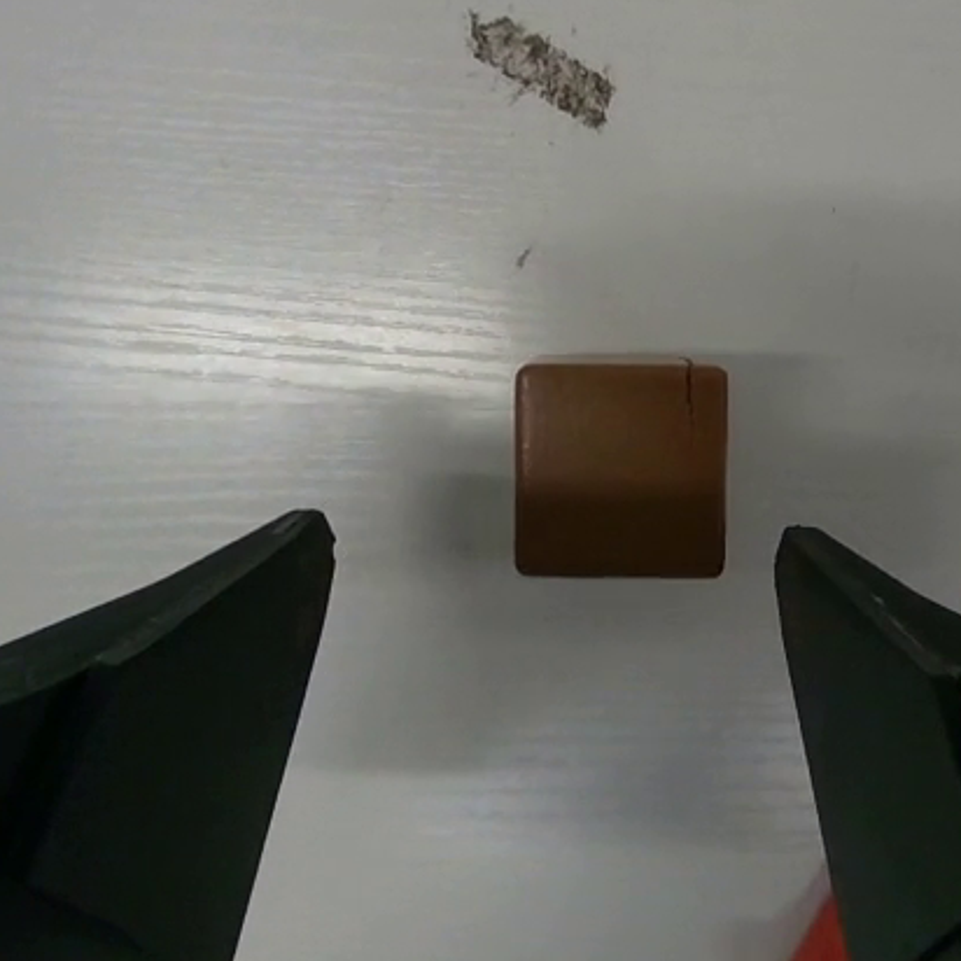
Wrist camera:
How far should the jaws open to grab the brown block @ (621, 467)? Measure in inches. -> Somewhere near 1.1 in.
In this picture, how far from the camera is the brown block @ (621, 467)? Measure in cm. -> Depth: 12.4 cm.
